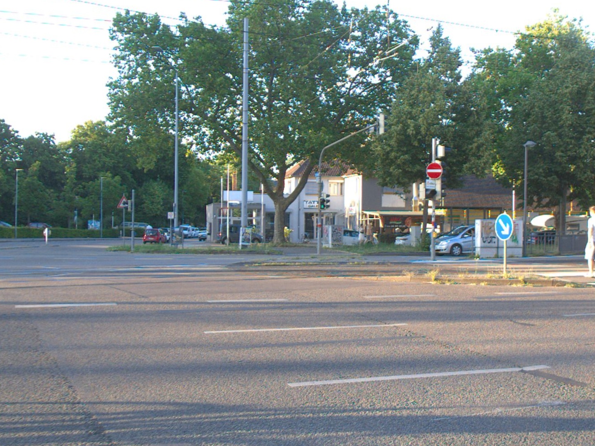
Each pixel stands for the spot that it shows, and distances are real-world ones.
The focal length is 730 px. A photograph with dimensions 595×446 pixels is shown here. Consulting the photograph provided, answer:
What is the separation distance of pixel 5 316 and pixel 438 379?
18.6ft

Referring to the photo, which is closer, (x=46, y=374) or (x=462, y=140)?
(x=46, y=374)

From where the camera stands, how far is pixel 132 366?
6612 mm

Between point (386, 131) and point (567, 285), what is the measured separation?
2682 centimetres

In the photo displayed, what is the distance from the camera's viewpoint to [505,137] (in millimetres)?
44484

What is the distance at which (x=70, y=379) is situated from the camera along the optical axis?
6105 mm

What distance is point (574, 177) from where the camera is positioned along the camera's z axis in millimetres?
45411

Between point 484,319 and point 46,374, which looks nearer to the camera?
point 46,374

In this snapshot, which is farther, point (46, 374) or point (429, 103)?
point (429, 103)

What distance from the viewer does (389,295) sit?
40.7ft

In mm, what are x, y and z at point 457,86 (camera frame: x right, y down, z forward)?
(8891, -7266, 40697)

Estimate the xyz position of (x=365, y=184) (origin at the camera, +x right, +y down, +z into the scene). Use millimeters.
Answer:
(6587, -3482, 70531)

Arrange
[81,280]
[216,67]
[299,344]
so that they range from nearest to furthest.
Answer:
[299,344] → [81,280] → [216,67]

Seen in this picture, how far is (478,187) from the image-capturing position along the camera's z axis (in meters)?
72.1

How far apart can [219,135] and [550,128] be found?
2308 cm

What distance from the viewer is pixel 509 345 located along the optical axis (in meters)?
8.02

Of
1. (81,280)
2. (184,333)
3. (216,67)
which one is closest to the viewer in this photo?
(184,333)

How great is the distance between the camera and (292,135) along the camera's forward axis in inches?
1689

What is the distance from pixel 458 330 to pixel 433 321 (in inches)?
31.6

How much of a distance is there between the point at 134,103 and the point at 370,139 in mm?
14764

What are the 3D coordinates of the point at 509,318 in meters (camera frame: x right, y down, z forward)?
(2.88, 1.23, 9.92)

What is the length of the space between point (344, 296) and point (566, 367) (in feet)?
18.4

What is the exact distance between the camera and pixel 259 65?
140ft
